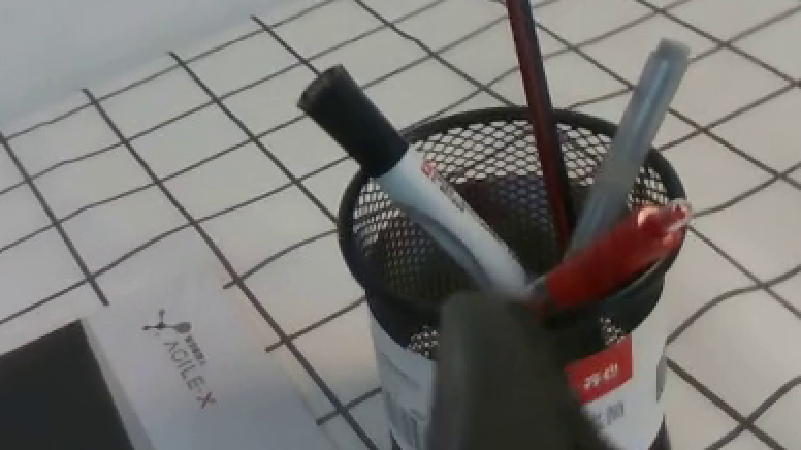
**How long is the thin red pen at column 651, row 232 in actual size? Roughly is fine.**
Looks like 4 centimeters.

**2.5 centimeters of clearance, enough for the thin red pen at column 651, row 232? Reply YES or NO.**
YES

